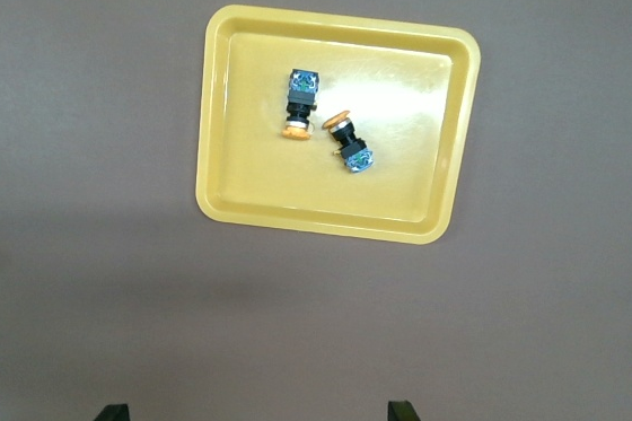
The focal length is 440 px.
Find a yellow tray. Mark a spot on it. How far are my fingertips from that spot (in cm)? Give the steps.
Where the fingertips would meet: pixel (259, 410), depth ~ 16.4 cm
Yellow tray: pixel (404, 77), depth ~ 55.0 cm
Forward = object depth - fingertip depth = 55.0 - 16.4 = 38.6 cm
Right of the fingertips ~ 15.8 cm
Down from the fingertips ~ -28.0 cm
Straight-line distance = sqrt(forward**2 + right**2 + down**2) = sqrt(38.6**2 + 15.8**2 + (-28.0)**2) = 50.2 cm
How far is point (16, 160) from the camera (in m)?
0.599
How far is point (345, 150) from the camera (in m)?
0.550
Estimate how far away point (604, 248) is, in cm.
58.6
